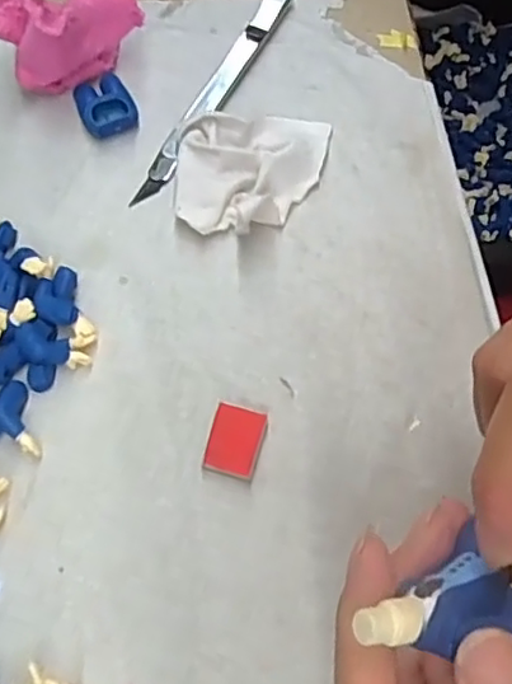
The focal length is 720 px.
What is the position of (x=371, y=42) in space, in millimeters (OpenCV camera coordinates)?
(57, -146, 333)

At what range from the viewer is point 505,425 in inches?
6.11

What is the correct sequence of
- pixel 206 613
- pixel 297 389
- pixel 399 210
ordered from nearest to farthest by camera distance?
1. pixel 206 613
2. pixel 297 389
3. pixel 399 210

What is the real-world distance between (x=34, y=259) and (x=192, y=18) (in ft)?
0.52

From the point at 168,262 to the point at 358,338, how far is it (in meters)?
0.08

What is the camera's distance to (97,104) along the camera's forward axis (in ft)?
1.00

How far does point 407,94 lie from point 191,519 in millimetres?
203

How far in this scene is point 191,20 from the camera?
0.34 m

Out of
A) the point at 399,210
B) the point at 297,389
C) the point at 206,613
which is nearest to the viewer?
the point at 206,613

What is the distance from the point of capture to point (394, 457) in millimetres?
254

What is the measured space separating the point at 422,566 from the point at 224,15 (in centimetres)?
27.0

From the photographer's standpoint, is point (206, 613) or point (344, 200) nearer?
point (206, 613)

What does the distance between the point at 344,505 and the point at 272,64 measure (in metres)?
0.20

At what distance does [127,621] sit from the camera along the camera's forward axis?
0.24 m

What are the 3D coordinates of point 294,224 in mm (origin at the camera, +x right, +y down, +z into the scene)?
(16, -49, 295)

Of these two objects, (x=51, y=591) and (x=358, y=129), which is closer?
(x=51, y=591)

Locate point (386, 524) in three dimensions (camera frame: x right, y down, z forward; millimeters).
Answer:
(43, 58, 247)

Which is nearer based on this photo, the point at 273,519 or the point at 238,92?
the point at 273,519

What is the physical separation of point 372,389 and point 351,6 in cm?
20.0

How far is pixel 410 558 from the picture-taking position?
0.608ft

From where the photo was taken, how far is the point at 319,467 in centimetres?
25.5

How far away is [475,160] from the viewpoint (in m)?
0.58

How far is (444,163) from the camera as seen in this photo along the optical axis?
0.30m
